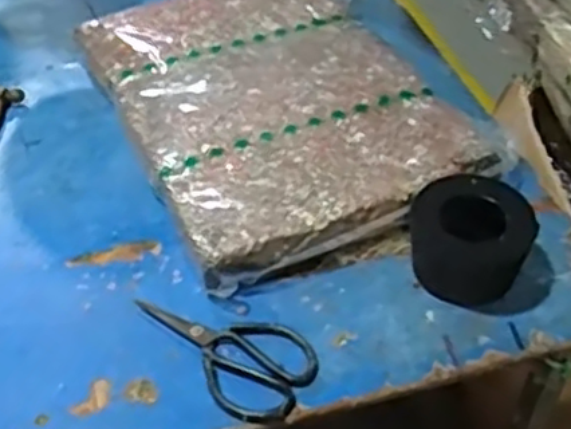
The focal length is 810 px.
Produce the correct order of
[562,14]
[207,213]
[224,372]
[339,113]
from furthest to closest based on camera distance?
[562,14] > [339,113] > [207,213] > [224,372]

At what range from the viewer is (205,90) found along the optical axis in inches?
39.50

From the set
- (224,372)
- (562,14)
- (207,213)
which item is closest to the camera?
(224,372)

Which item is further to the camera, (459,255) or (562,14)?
(562,14)

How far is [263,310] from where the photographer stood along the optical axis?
0.81 m

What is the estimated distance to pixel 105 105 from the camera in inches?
42.50

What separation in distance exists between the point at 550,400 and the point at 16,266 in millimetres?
611

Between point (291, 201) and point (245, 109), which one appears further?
point (245, 109)

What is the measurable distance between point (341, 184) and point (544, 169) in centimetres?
30.5

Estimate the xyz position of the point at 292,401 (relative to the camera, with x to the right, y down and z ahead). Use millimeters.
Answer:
(6, 166, 731)

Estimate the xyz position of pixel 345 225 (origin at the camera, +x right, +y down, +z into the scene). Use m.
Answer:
(0.061, 0.012, 0.840)

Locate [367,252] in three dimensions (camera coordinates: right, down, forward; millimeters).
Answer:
(88, 40, 871)

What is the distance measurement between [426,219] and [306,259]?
12.9 cm

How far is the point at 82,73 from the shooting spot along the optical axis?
45.69 inches

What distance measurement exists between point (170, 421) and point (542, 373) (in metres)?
0.43

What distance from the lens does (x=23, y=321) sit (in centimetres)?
80.7

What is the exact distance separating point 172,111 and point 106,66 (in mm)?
142

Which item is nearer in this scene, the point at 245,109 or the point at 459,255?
the point at 459,255

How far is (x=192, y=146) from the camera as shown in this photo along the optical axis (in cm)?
92.3

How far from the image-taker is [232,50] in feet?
3.48

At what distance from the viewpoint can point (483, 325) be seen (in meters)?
0.80

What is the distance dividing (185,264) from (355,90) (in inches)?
12.18

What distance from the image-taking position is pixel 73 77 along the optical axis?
1.15 m
